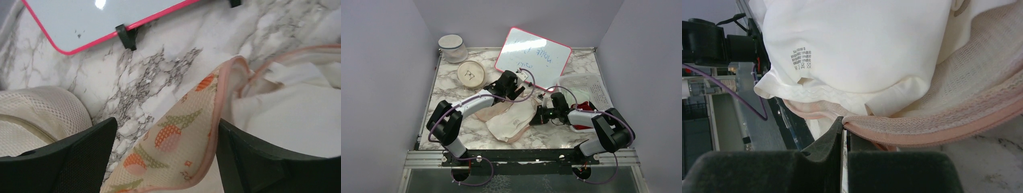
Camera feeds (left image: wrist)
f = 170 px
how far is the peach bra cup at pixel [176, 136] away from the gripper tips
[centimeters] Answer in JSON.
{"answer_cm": 2.4}

